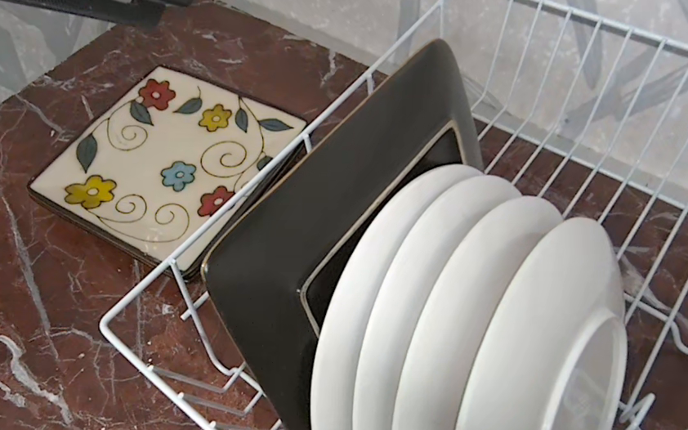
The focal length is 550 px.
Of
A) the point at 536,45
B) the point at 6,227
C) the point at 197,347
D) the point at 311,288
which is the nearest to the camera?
the point at 311,288

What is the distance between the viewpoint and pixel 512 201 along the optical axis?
30.7 centimetres

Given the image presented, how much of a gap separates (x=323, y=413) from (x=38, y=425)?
0.272m

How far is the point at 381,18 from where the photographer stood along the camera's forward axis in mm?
683

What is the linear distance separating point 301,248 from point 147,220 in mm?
295

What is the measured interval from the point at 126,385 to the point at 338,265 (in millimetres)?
253

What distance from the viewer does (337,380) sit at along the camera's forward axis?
26.7 cm

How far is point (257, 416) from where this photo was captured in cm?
40.8

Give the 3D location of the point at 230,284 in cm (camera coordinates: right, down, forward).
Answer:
(-5.2, 3.1, 24.2)

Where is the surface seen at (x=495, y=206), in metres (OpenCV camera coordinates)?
(0.078, -0.002, 0.305)

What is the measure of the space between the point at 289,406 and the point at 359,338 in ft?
0.171

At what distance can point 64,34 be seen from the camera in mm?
755

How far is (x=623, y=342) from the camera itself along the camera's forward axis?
1.088 ft

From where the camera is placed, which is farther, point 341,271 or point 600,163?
point 600,163

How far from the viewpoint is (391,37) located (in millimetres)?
688

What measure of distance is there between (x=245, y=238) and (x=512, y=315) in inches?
4.96

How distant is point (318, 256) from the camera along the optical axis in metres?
0.264

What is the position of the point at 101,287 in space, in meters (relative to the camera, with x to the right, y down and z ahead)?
(-0.225, 0.064, 0.482)

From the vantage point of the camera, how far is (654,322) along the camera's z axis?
18.14 inches

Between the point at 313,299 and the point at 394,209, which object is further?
the point at 394,209

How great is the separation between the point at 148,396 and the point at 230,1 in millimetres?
546

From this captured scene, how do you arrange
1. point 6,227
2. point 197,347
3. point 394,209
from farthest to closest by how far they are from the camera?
point 6,227
point 197,347
point 394,209

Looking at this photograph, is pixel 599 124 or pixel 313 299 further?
pixel 599 124
